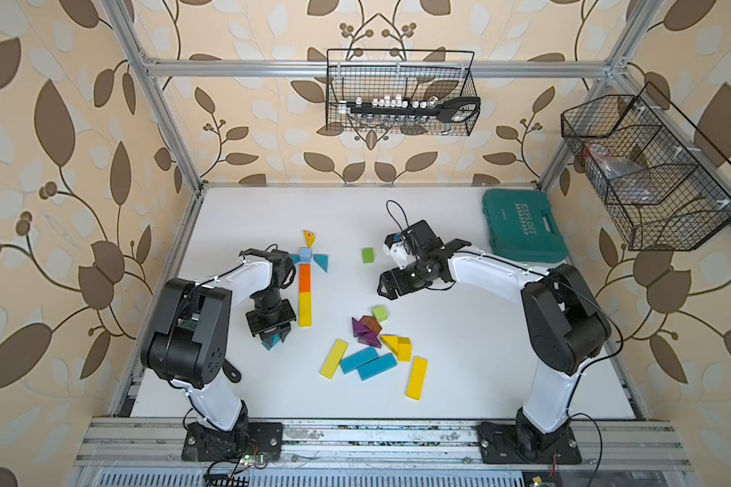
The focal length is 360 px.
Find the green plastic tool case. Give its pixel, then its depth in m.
(523, 226), 1.056 m
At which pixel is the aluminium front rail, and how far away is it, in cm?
(629, 446), 76.0 cm
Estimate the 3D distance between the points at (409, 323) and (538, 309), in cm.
45.8
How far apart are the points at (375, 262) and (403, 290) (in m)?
0.22
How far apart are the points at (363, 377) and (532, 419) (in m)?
0.35
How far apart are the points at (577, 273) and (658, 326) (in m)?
0.49
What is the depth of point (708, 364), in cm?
69.9
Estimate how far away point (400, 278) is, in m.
0.84
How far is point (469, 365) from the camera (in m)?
0.86
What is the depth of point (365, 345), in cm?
88.7
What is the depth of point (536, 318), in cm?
49.5
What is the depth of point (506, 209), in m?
1.09
